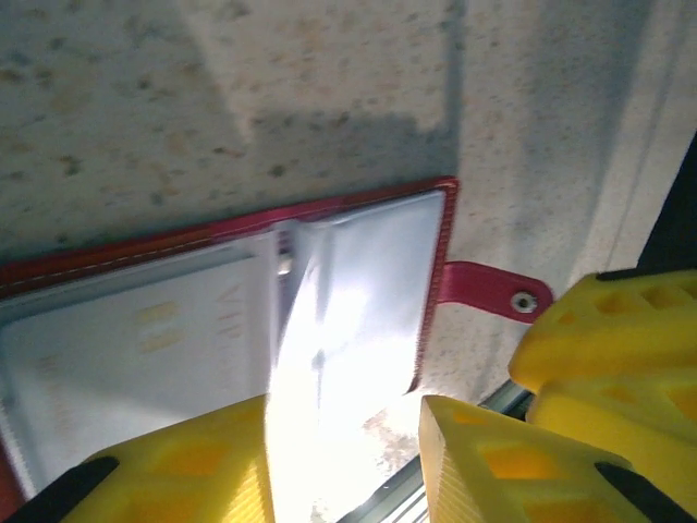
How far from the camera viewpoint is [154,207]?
0.091 meters

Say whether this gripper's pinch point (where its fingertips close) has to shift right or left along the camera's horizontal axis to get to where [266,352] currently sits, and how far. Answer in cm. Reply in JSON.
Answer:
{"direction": "left", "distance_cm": 2.4}

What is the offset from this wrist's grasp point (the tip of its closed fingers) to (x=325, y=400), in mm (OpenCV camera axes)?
(-10, 16, 58)

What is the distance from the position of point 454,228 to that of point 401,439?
4.96 inches

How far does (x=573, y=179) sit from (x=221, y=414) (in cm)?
25.5

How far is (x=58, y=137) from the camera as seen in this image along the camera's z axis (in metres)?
0.074

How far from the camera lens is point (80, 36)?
71 mm

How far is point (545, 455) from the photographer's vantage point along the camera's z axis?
6.6cm

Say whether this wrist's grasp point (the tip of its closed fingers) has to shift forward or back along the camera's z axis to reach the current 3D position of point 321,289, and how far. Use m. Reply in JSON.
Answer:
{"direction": "forward", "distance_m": 0.031}

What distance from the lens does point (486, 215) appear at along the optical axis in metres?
0.198

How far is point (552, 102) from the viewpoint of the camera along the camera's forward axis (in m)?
0.200

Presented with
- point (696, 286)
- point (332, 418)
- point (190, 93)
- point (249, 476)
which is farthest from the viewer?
point (332, 418)

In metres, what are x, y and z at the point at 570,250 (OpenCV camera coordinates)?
(0.164, -0.008, 0.313)

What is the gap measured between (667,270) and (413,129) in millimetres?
86

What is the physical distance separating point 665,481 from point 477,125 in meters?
0.127

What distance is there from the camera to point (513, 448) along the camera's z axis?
69 mm

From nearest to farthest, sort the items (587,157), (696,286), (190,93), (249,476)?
(249,476), (190,93), (696,286), (587,157)

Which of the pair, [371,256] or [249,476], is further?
[371,256]

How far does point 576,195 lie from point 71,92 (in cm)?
28.2

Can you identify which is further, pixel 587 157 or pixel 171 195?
pixel 587 157

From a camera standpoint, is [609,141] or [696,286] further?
[609,141]

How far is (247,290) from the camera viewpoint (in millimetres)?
105

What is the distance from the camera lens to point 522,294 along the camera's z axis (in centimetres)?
17.7

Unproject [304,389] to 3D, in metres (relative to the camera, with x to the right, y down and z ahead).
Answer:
(-0.014, 0.042, 0.139)

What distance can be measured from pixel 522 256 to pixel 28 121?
239mm

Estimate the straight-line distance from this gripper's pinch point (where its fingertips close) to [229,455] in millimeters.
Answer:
34

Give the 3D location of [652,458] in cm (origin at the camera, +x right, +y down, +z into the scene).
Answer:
(5.8, 3.7, 7.9)
